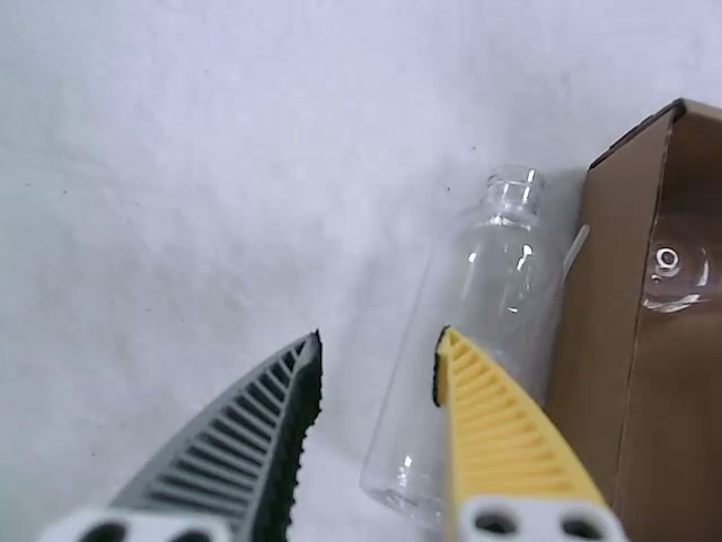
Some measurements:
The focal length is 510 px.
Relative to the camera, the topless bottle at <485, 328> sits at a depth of 18.4 cm.
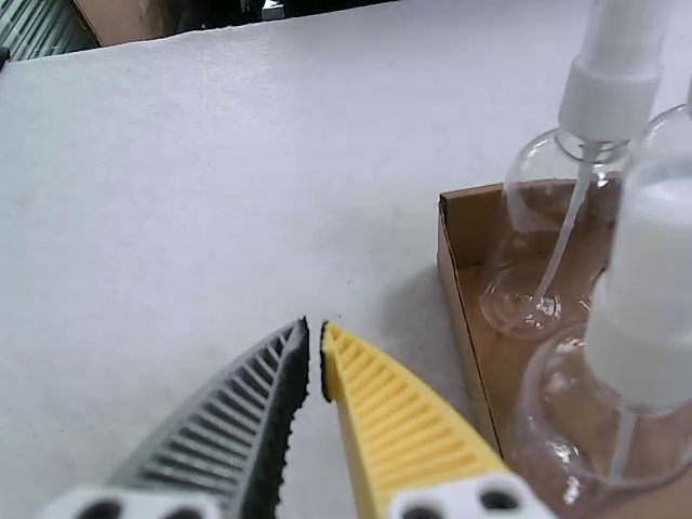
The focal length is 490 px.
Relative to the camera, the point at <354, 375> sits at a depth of 11.6 cm.
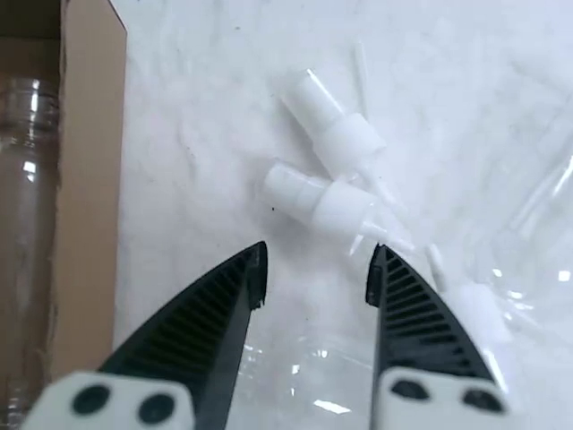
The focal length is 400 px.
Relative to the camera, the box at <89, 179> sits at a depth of 12.9 cm.
